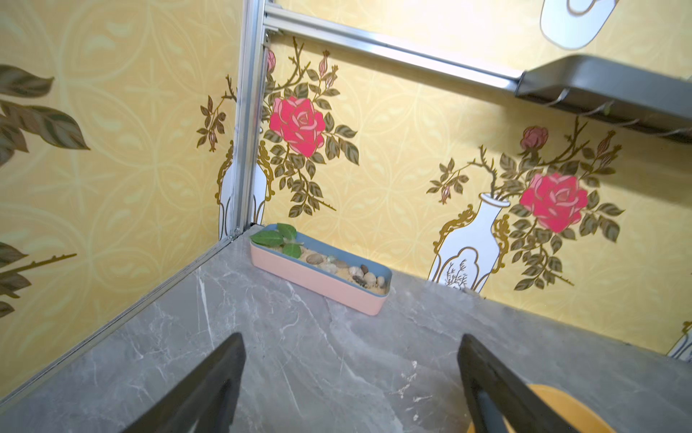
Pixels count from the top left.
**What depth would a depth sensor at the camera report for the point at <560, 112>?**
around 0.451 metres

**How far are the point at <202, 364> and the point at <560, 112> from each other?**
around 0.620 metres

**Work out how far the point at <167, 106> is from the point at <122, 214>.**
around 0.148 metres

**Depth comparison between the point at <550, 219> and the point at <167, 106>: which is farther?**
the point at <550, 219>

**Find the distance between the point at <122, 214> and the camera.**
around 0.313 metres

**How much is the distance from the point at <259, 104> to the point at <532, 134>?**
around 0.553 metres

